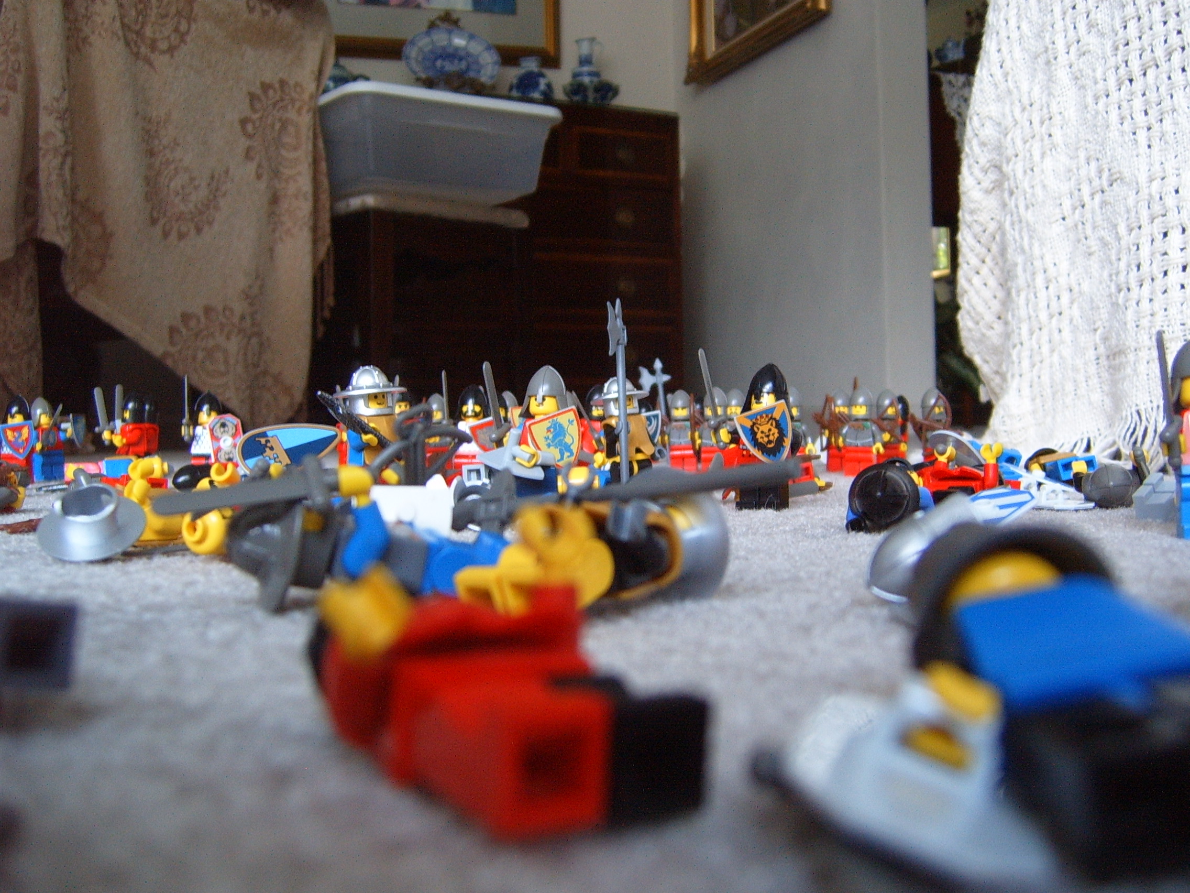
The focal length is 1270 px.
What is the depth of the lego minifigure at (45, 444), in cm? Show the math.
Opposite edges: (44, 397), (45, 482)
True size ≈ 4.5 cm
Size in pixels = √((45 − 44)² + (482 − 397)²) = 85 px
Distance = focal length × true size / size in pixels = 1270 × 4.5 / 85 = 67.2 cm
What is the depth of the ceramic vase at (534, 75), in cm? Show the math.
Opposite edges: (508, 91), (554, 91)
True size ≈ 11.9 cm
Size in pixels = 554 − 508 = 46 px
Distance = focal length × true size / size in pixels = 1270 × 11.9 / 46 = 328.5 cm
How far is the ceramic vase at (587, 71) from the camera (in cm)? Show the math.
Opposite edges: (591, 37), (591, 103)
True size ≈ 17.7 cm
Size in pixels = 103 − 37 = 66 px
Distance = focal length × true size / size in pixels = 1270 × 17.7 / 66 = 340.6 cm
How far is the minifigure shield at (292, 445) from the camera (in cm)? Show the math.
Opposite edges: (235, 453), (337, 436)
True size ≈ 2.7 cm
Size in pixels = √((337 − 235)² + (453 − 436)²) = 103 px
Distance = focal length × true size / size in pixels = 1270 × 2.7 / 103 = 33.3 cm
